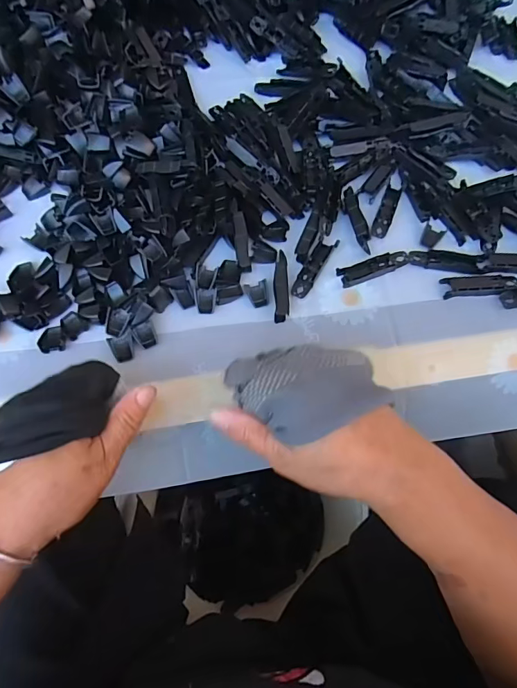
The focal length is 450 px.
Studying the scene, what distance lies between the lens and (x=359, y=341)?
364 millimetres

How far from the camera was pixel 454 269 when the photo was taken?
0.385 m

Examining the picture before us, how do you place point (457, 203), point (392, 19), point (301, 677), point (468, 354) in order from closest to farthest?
1. point (301, 677)
2. point (468, 354)
3. point (457, 203)
4. point (392, 19)

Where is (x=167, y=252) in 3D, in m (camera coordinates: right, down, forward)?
(-0.079, -0.079, 0.383)

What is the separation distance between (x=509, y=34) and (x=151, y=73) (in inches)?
15.48

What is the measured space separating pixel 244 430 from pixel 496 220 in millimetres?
296

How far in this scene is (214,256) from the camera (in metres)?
0.396

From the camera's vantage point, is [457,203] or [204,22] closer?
[457,203]

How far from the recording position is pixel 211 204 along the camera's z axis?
0.383 meters

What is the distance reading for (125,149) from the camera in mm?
400

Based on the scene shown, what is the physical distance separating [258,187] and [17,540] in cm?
32.3

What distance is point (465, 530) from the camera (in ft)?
0.830

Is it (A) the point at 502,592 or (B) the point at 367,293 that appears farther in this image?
(B) the point at 367,293

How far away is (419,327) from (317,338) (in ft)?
0.280

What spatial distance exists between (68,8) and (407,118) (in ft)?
1.111

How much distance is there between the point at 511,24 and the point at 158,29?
39.4cm

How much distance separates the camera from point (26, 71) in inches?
16.05

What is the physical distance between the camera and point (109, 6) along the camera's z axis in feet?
1.408

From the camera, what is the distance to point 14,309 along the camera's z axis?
1.198 ft

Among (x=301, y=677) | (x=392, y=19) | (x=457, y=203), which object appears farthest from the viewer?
(x=392, y=19)

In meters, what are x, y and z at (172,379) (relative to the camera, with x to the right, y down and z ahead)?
(-0.068, 0.028, 0.353)

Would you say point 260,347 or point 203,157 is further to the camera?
point 203,157

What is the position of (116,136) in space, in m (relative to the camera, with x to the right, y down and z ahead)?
(-0.128, -0.188, 0.403)
